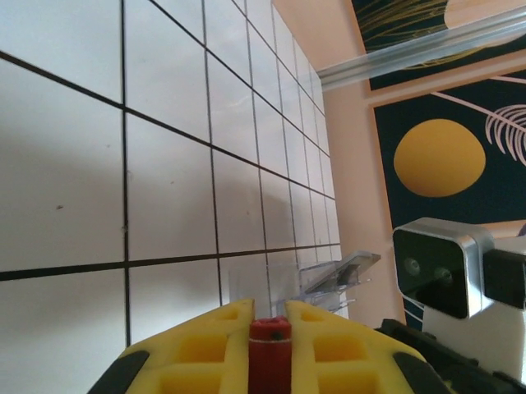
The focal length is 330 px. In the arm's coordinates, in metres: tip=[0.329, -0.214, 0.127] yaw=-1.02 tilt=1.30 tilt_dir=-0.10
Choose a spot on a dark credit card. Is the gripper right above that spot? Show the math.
Dark credit card: pixel (349, 267)
Spot straight below the gripper: (20, 323)
Offset right in the image: about 0.193 m
Offset up in the image: about 0.053 m
Image right, in the arm's axes = (cos(yaw), sin(yaw)) = (cos(-1.02), sin(-1.02)) = (0.523, -0.852)
Image up, in the arm's axes = (-sin(yaw), cos(yaw)) = (0.852, 0.523)
Move = offset right * image right + offset up * image up = 0.193 * (0.523, -0.852) + 0.053 * (0.852, 0.523) = (0.146, -0.137) m
New position = tip + move = (0.329, -0.214) + (0.146, -0.137) = (0.475, -0.351) m
Length of the move = sqrt(0.146^2 + (-0.137)^2) = 0.200 m
Lined up (within 0.02 m)? 0.200 >= 0.02, so no
